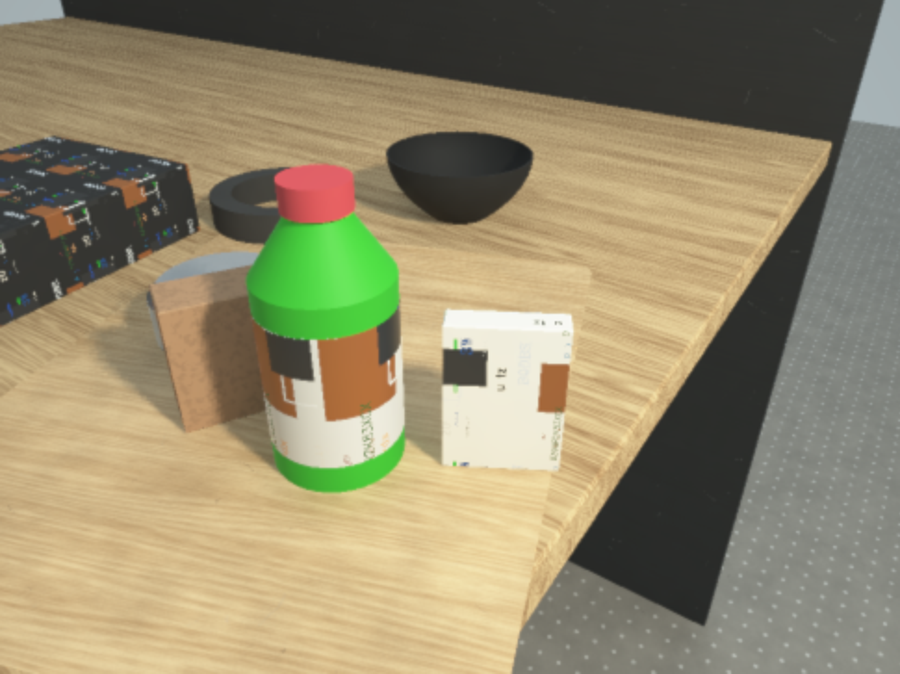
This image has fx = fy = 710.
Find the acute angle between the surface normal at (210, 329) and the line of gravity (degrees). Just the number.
90
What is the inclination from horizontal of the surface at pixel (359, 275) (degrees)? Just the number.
56
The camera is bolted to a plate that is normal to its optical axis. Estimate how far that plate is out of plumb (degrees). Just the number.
32
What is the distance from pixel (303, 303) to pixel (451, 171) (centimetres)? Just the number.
38
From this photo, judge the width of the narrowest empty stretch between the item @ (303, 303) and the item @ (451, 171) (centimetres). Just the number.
21
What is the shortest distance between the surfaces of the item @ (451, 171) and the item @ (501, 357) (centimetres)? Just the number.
24
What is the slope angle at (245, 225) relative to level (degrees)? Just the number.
90
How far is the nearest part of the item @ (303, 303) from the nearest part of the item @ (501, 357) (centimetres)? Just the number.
2
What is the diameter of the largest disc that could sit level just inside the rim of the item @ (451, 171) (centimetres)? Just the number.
12
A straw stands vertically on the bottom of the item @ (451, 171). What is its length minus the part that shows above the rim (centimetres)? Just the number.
5
